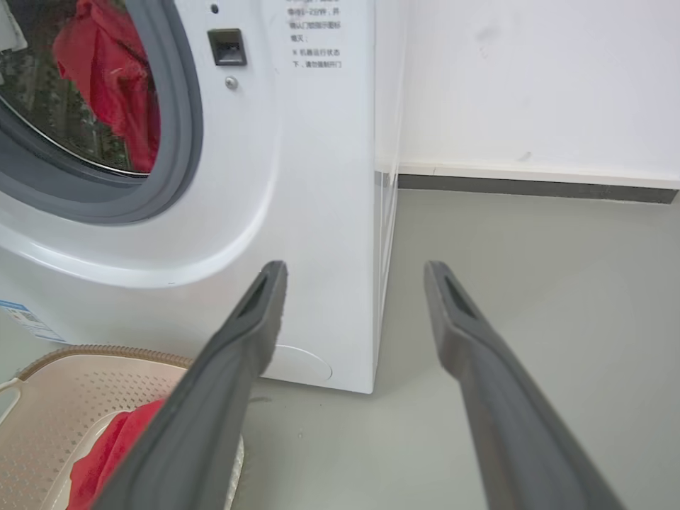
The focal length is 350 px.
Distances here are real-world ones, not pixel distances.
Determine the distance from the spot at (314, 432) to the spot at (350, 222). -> About 367 millimeters, straight-line.
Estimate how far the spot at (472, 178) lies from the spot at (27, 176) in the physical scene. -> Just about 860 millimeters.
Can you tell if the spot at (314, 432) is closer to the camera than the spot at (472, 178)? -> yes
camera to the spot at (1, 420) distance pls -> Approximately 412 millimeters.
